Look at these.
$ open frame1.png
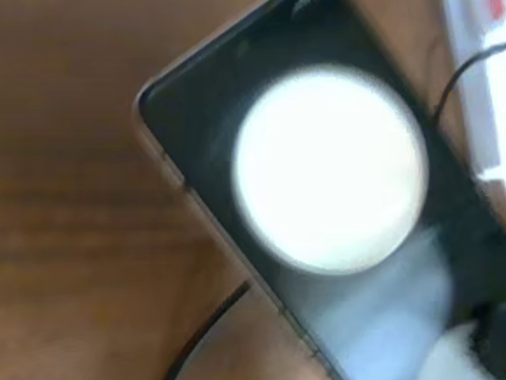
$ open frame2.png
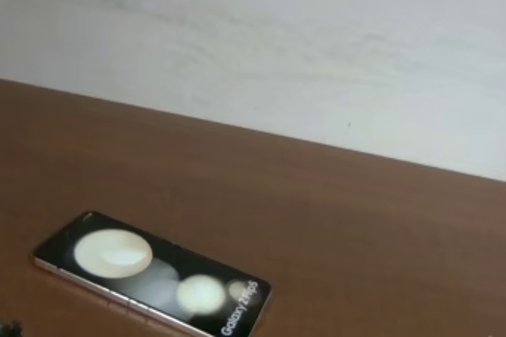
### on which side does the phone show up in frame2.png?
left

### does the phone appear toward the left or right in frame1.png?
right

